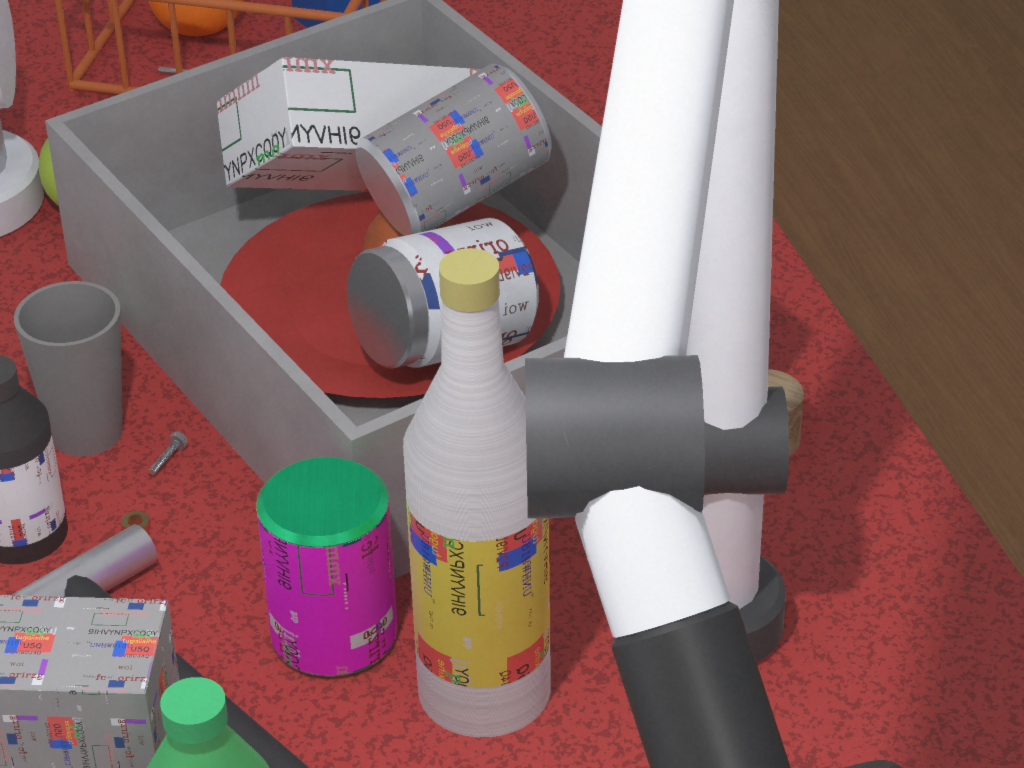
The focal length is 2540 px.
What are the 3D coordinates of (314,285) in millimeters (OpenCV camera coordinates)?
(-135, -67, 1737)

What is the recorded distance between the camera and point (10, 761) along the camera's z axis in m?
1.255

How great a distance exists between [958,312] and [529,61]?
3.393ft

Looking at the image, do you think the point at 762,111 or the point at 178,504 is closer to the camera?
the point at 762,111

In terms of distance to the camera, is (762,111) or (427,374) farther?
(427,374)

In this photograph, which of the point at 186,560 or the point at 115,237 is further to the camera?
the point at 115,237

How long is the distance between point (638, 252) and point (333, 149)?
2.431ft

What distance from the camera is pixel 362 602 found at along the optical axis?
1426 mm

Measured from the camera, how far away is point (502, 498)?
1311 millimetres

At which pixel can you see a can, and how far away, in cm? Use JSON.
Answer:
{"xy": [454, 150], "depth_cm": 162.0}

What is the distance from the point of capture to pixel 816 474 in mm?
1587

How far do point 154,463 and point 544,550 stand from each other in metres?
0.338

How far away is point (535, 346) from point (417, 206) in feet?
0.445

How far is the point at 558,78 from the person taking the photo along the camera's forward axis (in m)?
1.946

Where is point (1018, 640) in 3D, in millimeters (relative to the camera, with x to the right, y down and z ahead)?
(294, 149, 1472)

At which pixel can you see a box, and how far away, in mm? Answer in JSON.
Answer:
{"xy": [317, 119], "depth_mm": 1660}

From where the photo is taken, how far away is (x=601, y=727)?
142.6 centimetres

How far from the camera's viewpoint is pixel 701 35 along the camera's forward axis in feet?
3.320

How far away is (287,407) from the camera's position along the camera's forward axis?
4.937ft
